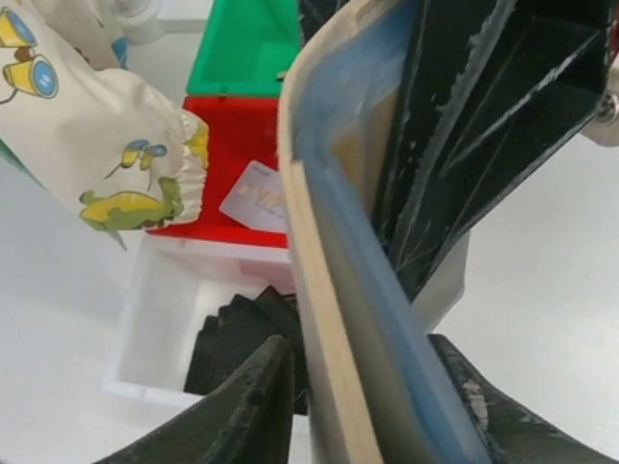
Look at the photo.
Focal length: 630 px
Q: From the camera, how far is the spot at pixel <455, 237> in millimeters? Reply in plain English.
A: Its depth is about 148 mm.
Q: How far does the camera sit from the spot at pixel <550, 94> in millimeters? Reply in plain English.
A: I'd estimate 149 mm.
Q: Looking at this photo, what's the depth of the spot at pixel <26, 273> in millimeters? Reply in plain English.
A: The depth is 614 mm.
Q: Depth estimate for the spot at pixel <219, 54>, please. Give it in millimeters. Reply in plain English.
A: Roughly 551 mm.
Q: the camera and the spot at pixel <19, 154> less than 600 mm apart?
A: yes
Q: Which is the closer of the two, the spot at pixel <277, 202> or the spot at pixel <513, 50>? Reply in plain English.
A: Pretty sure it's the spot at pixel <513, 50>.
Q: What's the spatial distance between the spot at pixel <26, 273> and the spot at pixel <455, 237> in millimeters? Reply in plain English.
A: My estimate is 556 mm.
